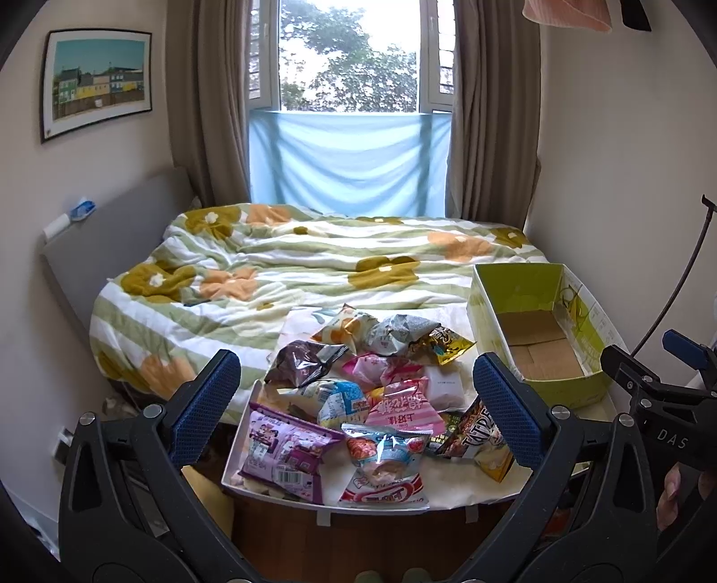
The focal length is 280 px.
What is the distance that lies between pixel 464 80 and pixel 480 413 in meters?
1.476

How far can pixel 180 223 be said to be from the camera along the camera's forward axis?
1.080 meters

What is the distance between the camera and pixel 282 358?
0.423 metres

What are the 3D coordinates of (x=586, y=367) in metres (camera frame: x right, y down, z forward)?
(0.458, 0.188, 0.388)

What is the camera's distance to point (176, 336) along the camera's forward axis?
73.7 centimetres

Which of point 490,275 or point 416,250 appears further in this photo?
point 416,250

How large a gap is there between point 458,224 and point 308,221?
81.0cm

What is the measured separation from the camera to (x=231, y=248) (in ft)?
3.880

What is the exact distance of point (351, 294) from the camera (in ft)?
3.064

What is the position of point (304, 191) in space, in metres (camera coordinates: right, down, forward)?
(-0.338, -0.519, 1.670)

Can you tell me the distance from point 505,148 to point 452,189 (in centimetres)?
42.0

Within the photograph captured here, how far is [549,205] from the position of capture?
1212mm

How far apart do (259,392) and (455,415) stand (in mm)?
325

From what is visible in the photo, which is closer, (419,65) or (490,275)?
(490,275)

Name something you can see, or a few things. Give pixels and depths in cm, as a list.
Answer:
- snacks (359, 404): 37.3 cm
- purple packet (285, 453): 26.7 cm

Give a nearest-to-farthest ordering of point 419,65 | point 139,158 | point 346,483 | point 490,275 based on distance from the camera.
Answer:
point 346,483 < point 490,275 < point 139,158 < point 419,65

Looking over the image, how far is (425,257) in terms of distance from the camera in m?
1.118

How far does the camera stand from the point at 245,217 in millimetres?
1288
